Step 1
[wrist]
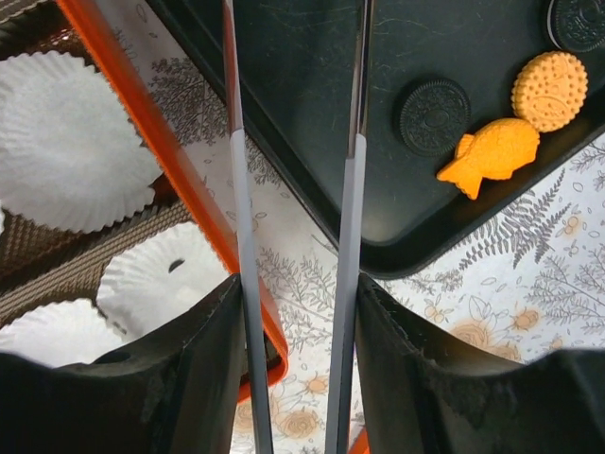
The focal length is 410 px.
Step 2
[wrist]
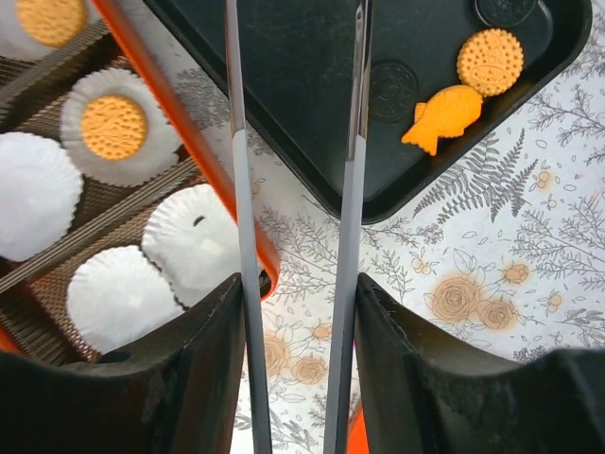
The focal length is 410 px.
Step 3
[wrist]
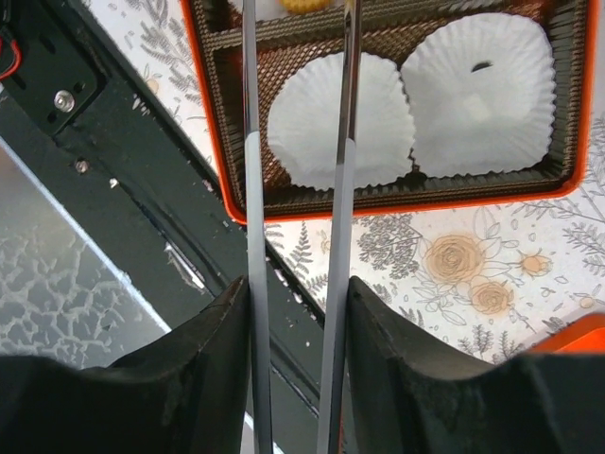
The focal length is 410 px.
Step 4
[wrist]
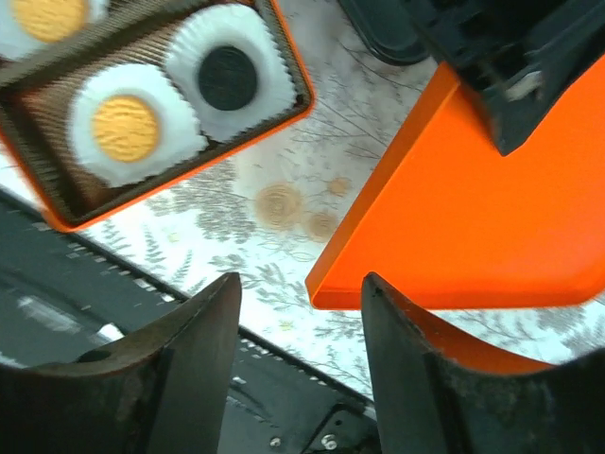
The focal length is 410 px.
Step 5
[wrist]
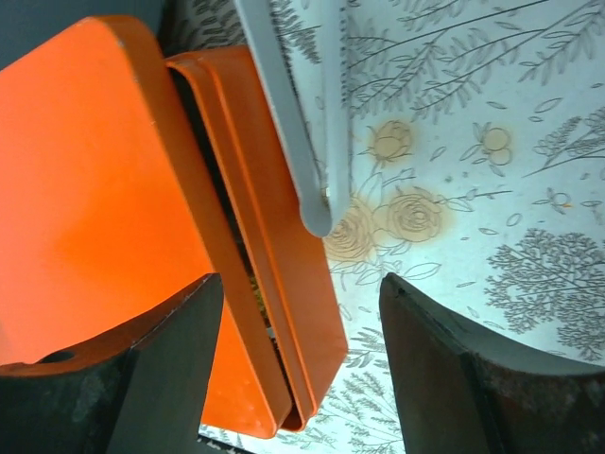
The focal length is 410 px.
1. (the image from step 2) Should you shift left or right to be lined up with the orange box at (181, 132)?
Left.
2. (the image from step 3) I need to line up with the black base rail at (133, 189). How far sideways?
13.3 centimetres left.
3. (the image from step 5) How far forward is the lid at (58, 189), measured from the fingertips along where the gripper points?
5.9 centimetres.
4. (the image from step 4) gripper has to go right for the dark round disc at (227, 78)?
No.
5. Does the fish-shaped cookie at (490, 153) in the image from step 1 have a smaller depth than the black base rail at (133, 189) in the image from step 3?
Yes.
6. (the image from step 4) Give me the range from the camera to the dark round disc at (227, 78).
30.9 centimetres.
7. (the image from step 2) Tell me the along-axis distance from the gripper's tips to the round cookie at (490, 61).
21.0 centimetres.
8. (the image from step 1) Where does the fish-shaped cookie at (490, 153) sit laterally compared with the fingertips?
11.7 centimetres right.
